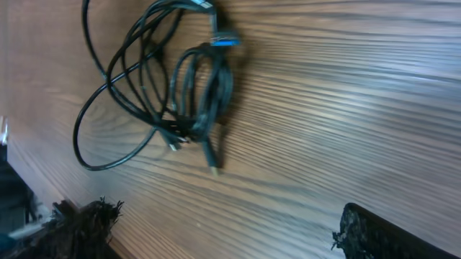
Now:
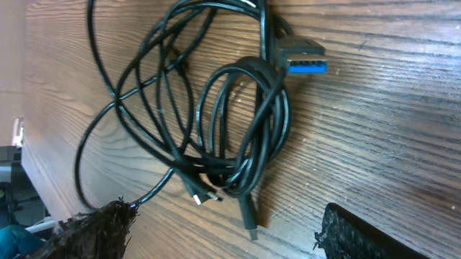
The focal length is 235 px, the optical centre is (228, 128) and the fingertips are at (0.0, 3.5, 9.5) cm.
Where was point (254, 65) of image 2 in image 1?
[207, 48]
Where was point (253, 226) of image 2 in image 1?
[214, 164]
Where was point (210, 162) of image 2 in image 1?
[182, 122]
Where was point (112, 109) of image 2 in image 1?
[103, 90]
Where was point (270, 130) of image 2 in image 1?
[217, 91]
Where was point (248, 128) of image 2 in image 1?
[203, 89]
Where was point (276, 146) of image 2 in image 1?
[222, 101]
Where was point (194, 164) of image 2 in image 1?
[170, 125]
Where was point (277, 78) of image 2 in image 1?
[220, 56]
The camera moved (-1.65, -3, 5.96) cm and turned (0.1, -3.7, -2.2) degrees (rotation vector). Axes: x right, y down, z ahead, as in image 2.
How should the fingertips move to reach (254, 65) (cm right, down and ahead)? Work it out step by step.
Same point in image 1: (207, 48)
Lens distortion: small
Without the rotation = (207, 48) rotated by (-0.1, 3.7, 2.2) degrees = (225, 48)
Shift in x = 225 − 254 = -29 px
Pixels from centre = 225 − 228 = -3 px
Depth = (focal length × move right − pixels from centre × move ahead) ÷ shift = (235 × (-1.65) − (-3) × 5.96) ÷ (-29) = (-387.75 − (-17.88)) ÷ (-29) = -369.87 ÷ (-29) = 12.8 cm
Right of the camera = (x − centre x) × depth ÷ focal length = (254 − 228) × 12.8 ÷ 235 = 1.4 cm
Down from the camera = (y − centre y) × depth ÷ focal length = (65 − 128) × 12.8 ÷ 235 = -3.4 cm
Offset = (right, down, depth) − fingertips = (1.4, -3.4, 12.8) − (0.0, 3.5, 9.5) = (1.4, -6.9, 3.3) cm
Would the fingertips close on that exact spot? no
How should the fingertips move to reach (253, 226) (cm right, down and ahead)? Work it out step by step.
Same point in image 1: (214, 164)
Lens distortion: small
Without the rotation = (214, 164) rotated by (-0.1, 3.7, 2.2) degrees = (228, 164)
Shift in y = 164 − 226 = -62 px
Pixels from centre = 164 − 128 = 36 px
Depth = (focal length × move down − pixels from centre × move ahead) ÷ shift = (235 × (-3) − 36 × 5.96) ÷ (-62) = (-705 − 214.56) ÷ (-62) = -919.56 ÷ (-62) = 14.8 cm
Right of the camera = (x − centre x) × depth ÷ focal length = (253 − 228) × 14.8 ÷ 235 = 1.6 cm
Down from the camera = (y − centre y) × depth ÷ focal length = (226 − 128) × 14.8 ÷ 235 = 6.2 cm
Offset = (right, down, depth) − fingertips = (1.6, 6.2, 14.8) − (0.0, 3.5, 9.5) = (1.6, 2.7, 5.3) cm
Would the fingertips close on that exact spot? no
